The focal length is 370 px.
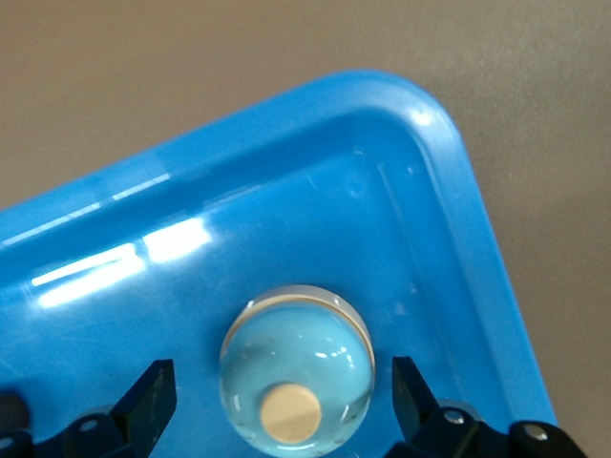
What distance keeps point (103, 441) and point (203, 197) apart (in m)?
0.088

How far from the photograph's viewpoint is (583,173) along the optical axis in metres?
0.150

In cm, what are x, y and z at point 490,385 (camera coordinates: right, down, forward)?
(6.9, 5.8, 13.8)

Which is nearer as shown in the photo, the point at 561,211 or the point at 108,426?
the point at 108,426

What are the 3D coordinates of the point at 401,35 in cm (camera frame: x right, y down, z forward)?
(3.8, -8.0, 15.0)

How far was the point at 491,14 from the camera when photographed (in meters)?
0.146

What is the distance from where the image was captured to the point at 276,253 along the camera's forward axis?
0.160 metres

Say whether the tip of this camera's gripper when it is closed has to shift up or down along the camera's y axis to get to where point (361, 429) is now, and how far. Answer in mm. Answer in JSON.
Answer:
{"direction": "down", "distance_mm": 30}

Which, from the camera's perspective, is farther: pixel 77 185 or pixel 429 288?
pixel 429 288

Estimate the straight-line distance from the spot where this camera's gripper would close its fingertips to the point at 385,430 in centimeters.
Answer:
5.5

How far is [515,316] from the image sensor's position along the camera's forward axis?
12.7 centimetres

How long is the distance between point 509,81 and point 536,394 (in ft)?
0.394

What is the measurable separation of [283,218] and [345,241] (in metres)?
0.028

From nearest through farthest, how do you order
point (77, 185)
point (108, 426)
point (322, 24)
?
point (108, 426)
point (77, 185)
point (322, 24)

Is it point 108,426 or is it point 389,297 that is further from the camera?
point 389,297

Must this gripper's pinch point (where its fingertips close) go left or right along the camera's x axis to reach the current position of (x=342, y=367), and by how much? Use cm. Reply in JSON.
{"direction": "right", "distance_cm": 2.3}

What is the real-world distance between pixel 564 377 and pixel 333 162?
137mm

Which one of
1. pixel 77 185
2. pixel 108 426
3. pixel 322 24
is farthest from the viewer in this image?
pixel 322 24

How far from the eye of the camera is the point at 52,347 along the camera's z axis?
0.173 m

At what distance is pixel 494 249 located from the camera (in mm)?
124

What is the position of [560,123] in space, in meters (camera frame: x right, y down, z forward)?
(0.103, -0.043, 0.149)

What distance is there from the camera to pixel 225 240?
161 mm

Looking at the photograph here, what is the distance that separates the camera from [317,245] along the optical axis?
15.9cm

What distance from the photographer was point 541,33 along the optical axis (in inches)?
5.73

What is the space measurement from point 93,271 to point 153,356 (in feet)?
0.156

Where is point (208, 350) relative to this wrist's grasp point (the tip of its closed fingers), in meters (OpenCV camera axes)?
(-0.034, -0.005, 0.004)
